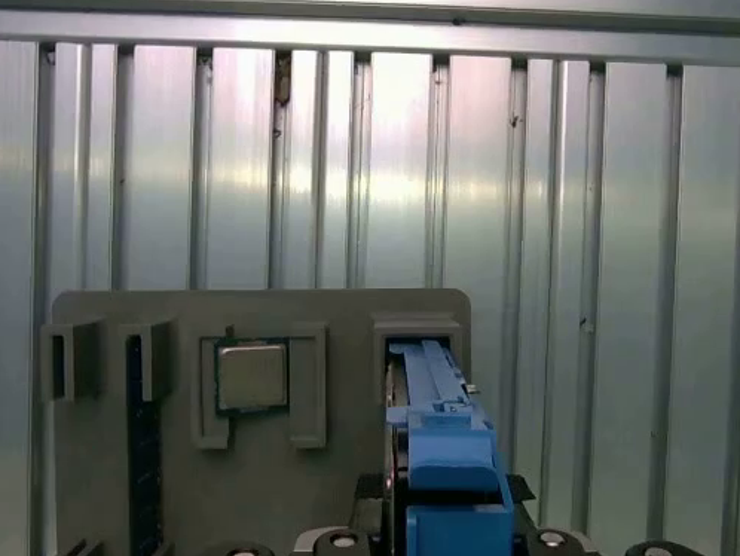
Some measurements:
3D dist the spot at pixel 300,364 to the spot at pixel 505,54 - 19 centimetres
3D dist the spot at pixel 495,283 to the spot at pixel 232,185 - 14 centimetres
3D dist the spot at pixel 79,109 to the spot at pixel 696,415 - 35 centimetres
